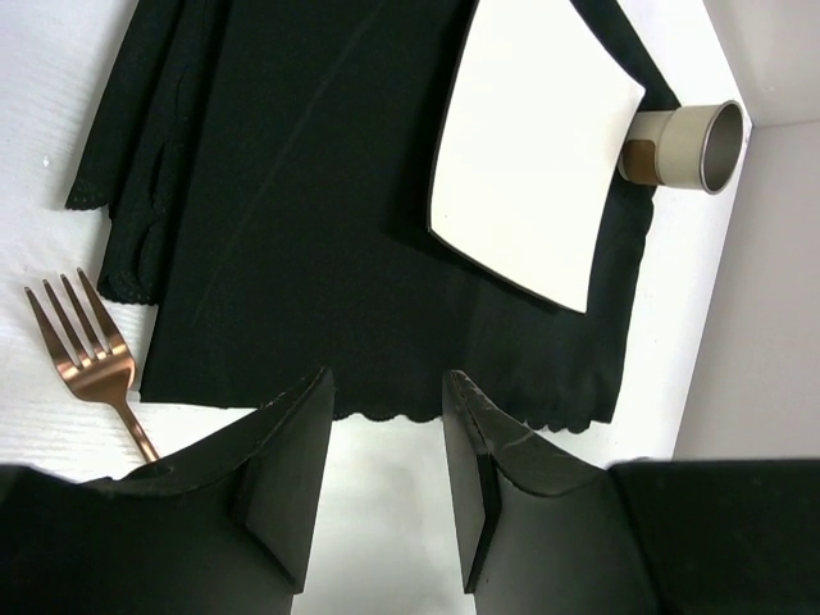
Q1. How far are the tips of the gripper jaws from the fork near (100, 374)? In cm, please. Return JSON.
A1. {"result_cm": 14.1}

